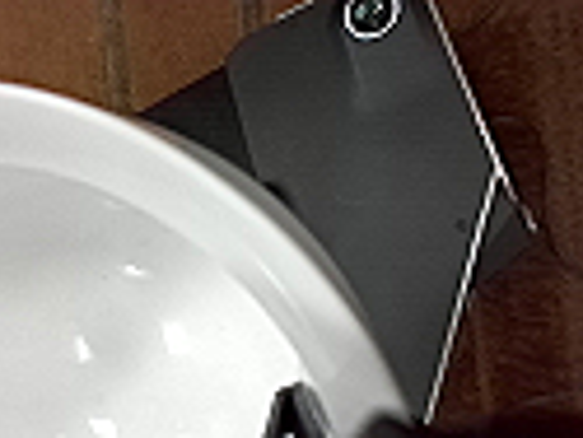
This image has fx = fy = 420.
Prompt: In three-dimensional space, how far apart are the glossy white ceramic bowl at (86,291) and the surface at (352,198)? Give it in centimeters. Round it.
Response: About 31 cm

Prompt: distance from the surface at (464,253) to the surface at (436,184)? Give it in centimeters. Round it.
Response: About 7 cm

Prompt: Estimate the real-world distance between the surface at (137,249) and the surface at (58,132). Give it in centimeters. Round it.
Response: About 5 cm

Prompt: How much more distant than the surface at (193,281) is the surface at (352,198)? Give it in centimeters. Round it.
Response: About 28 cm

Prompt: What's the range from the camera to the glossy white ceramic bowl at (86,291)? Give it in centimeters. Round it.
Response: About 15 cm

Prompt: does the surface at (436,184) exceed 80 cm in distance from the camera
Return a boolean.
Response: False

